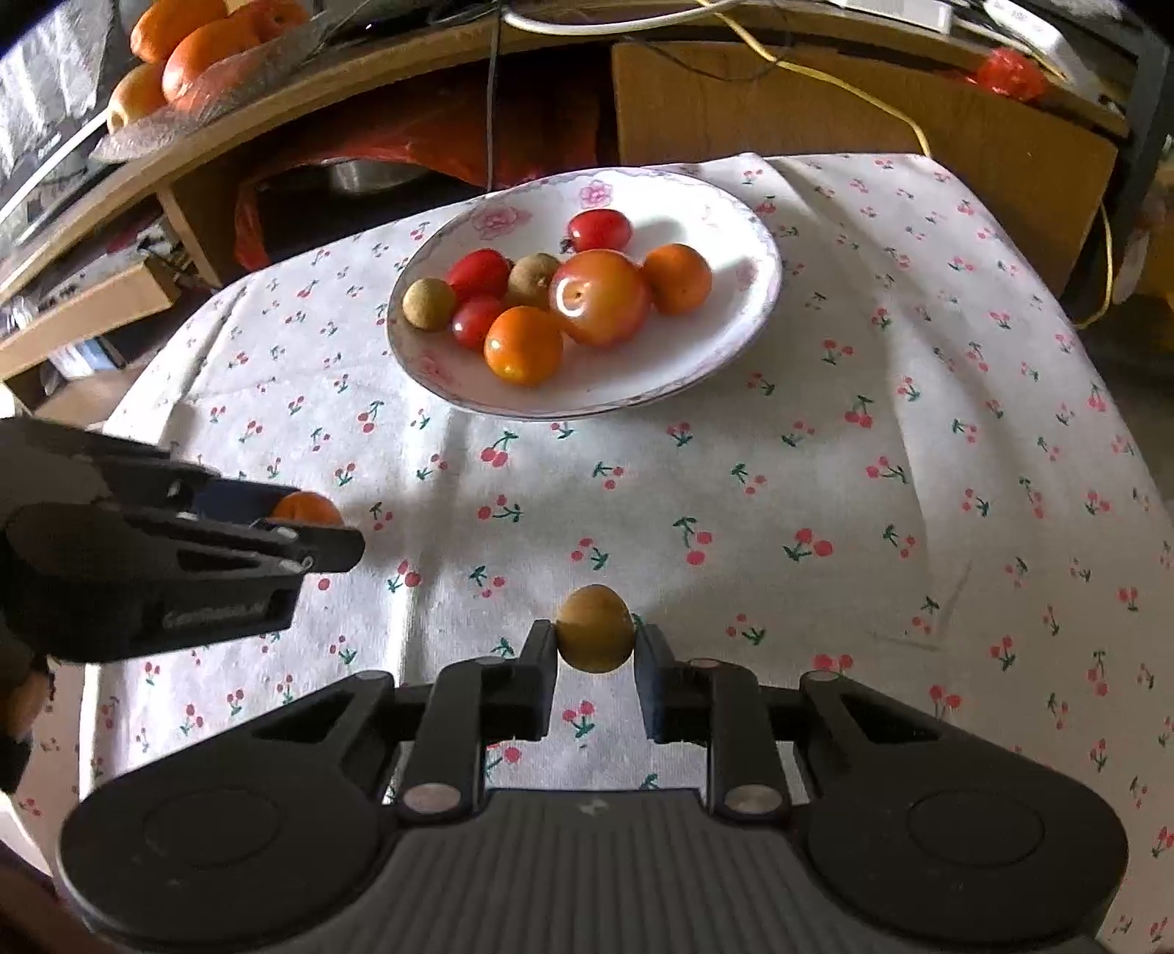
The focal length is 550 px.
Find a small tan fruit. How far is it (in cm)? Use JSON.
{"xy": [595, 627], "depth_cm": 13.3}
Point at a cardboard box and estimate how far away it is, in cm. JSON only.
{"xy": [844, 111], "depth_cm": 27.2}
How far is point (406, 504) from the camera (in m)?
0.22
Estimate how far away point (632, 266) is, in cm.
20.3
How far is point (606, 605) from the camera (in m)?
0.14
